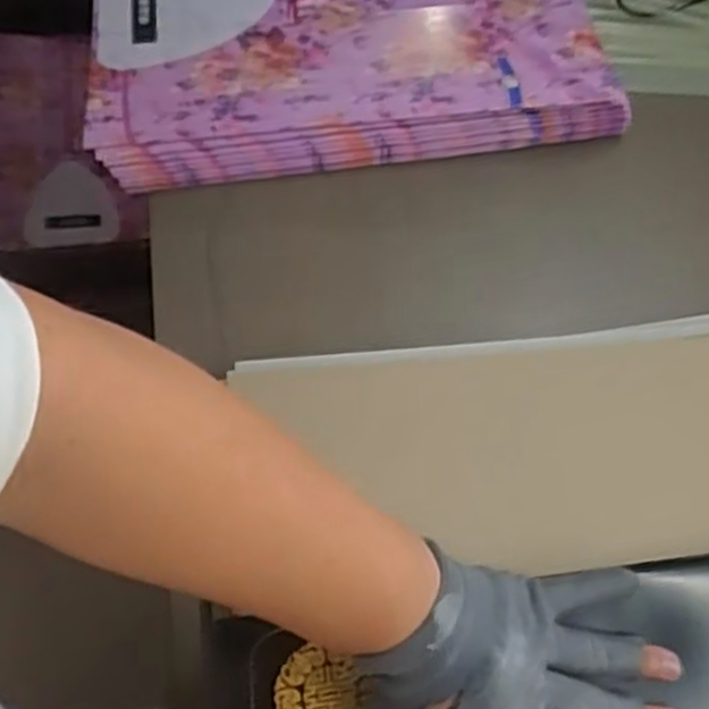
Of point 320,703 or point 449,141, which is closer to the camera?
point 320,703

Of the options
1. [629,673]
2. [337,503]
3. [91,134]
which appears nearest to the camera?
[337,503]

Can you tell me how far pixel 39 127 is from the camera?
1294mm

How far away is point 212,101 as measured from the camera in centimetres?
62.6

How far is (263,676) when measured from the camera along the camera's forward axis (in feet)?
1.450

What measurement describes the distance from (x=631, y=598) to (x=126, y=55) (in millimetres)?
539

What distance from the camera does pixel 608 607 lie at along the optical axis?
45.3 centimetres

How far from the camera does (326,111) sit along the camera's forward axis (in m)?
0.616

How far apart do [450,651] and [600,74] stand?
452 mm

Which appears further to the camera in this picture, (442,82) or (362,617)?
(442,82)

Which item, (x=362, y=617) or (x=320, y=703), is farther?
(x=320, y=703)

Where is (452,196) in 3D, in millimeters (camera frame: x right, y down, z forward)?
(73, -118, 620)

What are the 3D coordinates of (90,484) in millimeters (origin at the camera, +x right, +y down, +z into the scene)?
(-89, 44, 290)

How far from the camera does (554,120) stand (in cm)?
62.5

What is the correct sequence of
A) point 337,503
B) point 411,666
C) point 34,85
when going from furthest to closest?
point 34,85 → point 411,666 → point 337,503

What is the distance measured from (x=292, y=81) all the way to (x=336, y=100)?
41 mm

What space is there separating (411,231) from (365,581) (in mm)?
309

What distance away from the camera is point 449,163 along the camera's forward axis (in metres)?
0.643

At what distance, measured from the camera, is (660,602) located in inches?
17.85

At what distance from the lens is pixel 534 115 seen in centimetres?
61.8

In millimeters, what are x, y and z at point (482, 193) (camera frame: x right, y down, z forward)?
(97, -122, 623)

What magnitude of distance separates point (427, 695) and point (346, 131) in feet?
1.303

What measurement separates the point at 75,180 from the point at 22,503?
1007 millimetres
